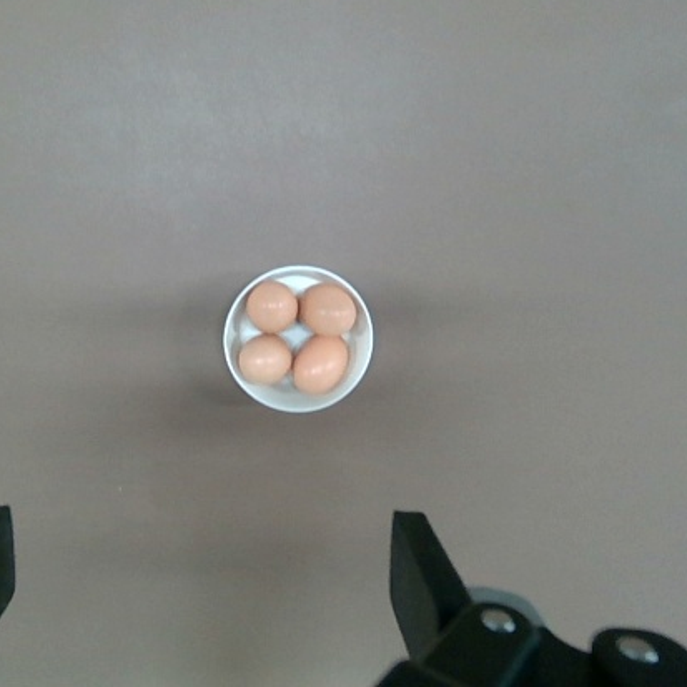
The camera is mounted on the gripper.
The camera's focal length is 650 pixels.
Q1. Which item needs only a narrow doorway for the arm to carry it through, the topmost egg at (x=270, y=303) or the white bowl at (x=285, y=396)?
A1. The topmost egg.

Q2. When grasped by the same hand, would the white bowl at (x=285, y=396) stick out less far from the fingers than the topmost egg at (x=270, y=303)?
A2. No.

